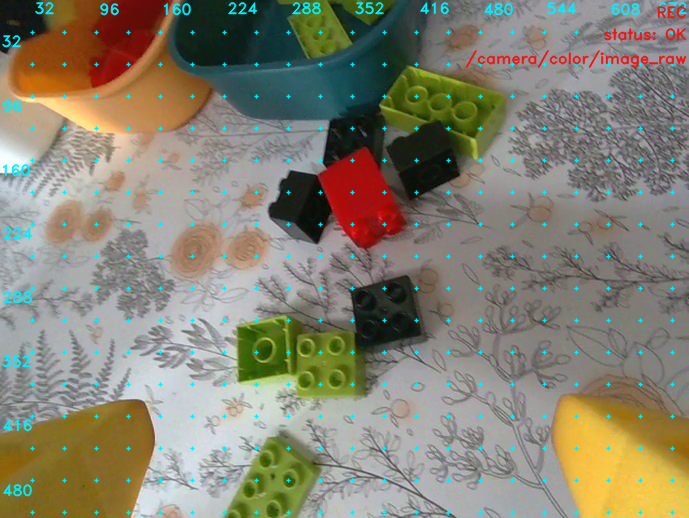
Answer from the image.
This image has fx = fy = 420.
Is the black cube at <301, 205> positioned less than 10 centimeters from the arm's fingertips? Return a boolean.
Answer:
false
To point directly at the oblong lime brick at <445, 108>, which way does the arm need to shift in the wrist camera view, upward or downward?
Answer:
up
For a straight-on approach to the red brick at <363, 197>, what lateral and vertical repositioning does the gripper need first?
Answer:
0.8 centimeters right; 0.7 centimeters up
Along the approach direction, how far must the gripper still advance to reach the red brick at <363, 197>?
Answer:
approx. 14.5 centimeters
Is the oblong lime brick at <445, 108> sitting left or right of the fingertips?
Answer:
right
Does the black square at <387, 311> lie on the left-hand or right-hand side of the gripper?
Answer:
right
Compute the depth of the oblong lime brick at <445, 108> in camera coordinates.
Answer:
approx. 24.6 centimeters
